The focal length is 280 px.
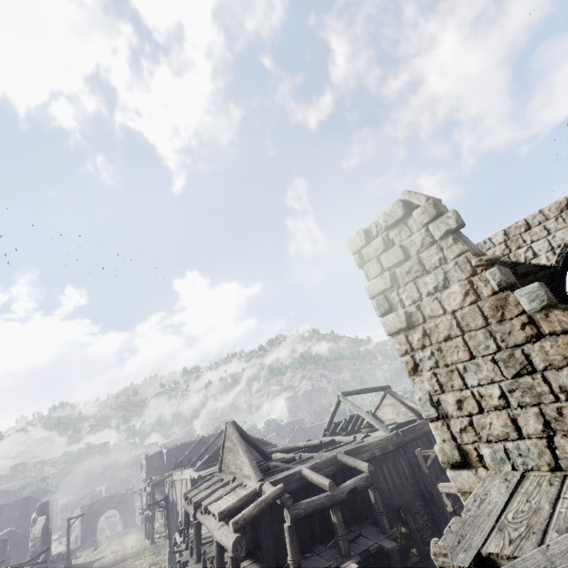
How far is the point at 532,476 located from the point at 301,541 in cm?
1315

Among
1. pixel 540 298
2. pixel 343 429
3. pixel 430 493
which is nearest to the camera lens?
pixel 540 298

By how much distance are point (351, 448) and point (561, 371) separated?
1486cm

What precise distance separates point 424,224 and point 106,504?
2508 inches

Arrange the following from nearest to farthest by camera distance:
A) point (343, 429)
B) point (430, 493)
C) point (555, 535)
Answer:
point (555, 535) < point (430, 493) < point (343, 429)

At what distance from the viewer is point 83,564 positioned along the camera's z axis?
30000mm

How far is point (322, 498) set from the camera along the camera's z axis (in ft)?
40.7

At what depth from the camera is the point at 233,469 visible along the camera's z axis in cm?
1764

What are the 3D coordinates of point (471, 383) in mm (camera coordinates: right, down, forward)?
(3152, 1677, 4770)

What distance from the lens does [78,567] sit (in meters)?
29.5

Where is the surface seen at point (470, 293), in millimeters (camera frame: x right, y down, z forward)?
(3184, 159, 4840)

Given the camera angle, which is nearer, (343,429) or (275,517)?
(275,517)

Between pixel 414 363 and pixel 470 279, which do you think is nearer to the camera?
pixel 470 279

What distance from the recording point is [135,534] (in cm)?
3484

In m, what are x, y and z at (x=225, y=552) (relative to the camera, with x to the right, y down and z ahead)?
(-3.12, 14.42, 15.26)

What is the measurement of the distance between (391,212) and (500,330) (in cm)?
290

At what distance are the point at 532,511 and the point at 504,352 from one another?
2.03 meters

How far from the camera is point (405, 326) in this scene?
563 centimetres

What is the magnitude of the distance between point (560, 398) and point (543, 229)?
6.63 meters

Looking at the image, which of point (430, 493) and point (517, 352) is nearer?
point (517, 352)

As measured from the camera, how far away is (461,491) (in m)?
4.79

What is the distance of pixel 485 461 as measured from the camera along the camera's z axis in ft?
15.0

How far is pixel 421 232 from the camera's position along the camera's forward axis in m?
5.54
